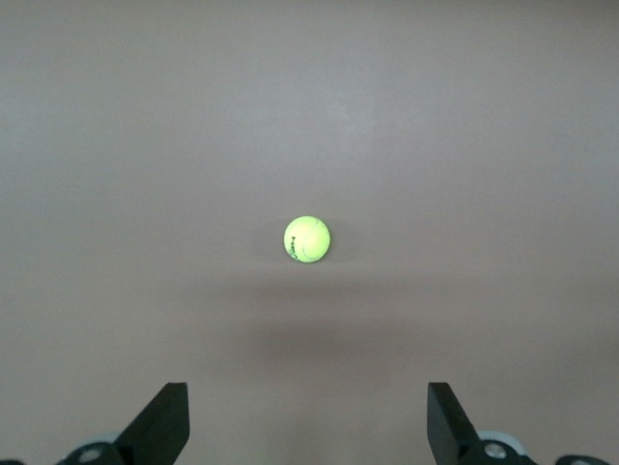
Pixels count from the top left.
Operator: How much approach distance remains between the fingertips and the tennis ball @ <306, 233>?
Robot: About 0.405m along the axis.
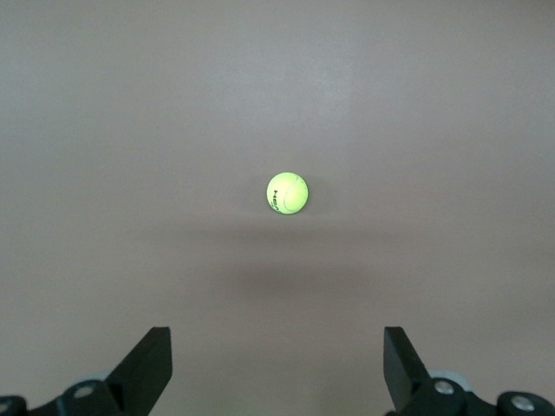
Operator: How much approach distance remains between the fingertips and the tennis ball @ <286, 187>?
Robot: About 0.397m along the axis.
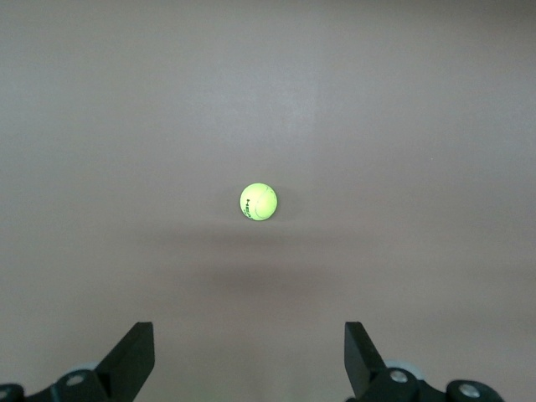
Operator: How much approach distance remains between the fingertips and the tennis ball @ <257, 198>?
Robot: About 0.396m along the axis.
